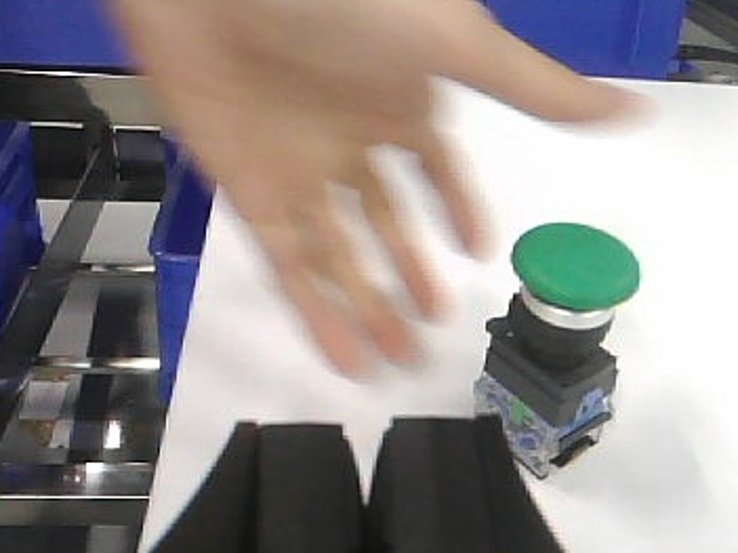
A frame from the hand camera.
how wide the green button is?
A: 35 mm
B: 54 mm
A
